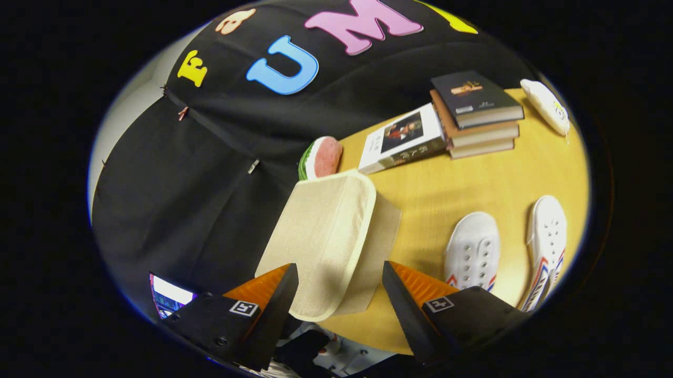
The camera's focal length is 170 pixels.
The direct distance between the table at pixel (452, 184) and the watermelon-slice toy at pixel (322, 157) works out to 44 centimeters.
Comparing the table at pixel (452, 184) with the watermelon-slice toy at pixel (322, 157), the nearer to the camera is the table.
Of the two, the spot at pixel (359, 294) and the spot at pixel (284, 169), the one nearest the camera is the spot at pixel (359, 294).
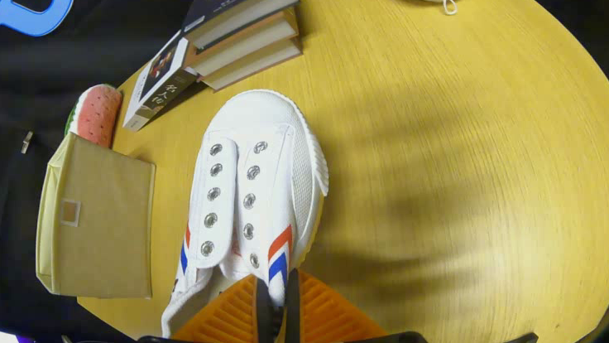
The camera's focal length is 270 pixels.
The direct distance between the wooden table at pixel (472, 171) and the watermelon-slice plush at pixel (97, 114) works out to 80 centimeters.
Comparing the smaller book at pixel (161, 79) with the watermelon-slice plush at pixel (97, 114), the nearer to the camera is the smaller book.
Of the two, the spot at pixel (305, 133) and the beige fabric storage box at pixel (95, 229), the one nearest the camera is the spot at pixel (305, 133).
